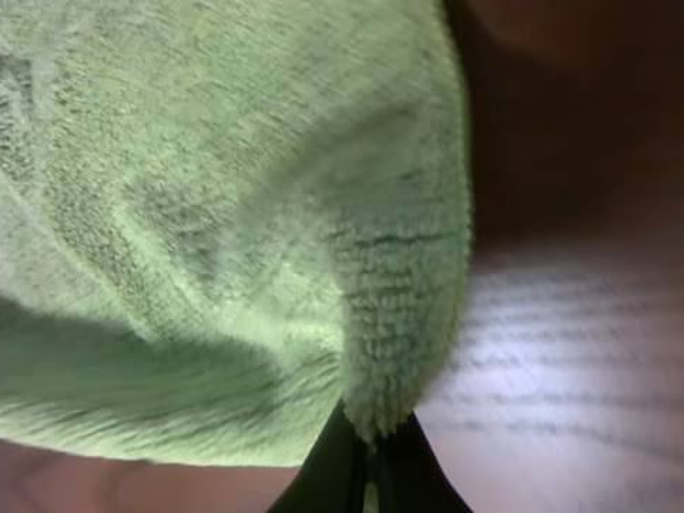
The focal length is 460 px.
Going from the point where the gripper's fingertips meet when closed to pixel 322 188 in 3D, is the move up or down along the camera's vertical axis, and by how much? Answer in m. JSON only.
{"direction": "up", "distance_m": 0.050}

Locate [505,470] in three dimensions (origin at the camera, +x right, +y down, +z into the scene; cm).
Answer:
(4.7, 6.2, 13.0)

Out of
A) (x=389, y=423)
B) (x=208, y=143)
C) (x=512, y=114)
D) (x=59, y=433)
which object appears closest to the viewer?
(x=389, y=423)

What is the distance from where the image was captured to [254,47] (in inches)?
4.26

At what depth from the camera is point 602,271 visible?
0.325 ft

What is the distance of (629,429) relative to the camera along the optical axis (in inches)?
4.28

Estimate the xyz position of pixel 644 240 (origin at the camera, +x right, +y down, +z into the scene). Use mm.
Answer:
(64, -3, 93)

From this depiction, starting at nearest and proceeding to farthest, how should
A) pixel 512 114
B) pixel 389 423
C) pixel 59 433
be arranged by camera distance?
1. pixel 389 423
2. pixel 512 114
3. pixel 59 433

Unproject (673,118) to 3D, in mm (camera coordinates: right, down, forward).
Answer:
(63, -26, 84)

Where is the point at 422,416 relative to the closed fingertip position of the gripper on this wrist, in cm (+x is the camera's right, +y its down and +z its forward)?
(1.9, 1.3, 4.2)

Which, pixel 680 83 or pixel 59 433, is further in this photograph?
pixel 59 433

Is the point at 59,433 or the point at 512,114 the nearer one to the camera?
the point at 512,114

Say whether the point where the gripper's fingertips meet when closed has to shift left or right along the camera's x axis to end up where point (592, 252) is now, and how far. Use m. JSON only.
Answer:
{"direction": "right", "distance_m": 0.050}

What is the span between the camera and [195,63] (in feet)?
0.386

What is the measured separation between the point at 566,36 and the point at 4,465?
37.4 cm

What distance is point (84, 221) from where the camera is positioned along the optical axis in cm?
15.5

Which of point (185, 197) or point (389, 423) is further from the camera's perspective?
point (185, 197)

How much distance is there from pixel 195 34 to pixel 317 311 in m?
0.074

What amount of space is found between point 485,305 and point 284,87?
0.072 metres

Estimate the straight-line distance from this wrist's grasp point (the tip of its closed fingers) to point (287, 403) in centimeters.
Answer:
4.5

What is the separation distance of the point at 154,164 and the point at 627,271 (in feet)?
0.410

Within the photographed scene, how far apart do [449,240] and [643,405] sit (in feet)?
0.203

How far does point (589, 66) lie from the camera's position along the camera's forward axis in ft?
0.285

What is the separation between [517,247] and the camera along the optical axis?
10.6 centimetres

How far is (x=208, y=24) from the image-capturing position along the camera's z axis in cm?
11.3

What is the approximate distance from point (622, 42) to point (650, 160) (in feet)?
0.077

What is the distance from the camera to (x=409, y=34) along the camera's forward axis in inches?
3.75
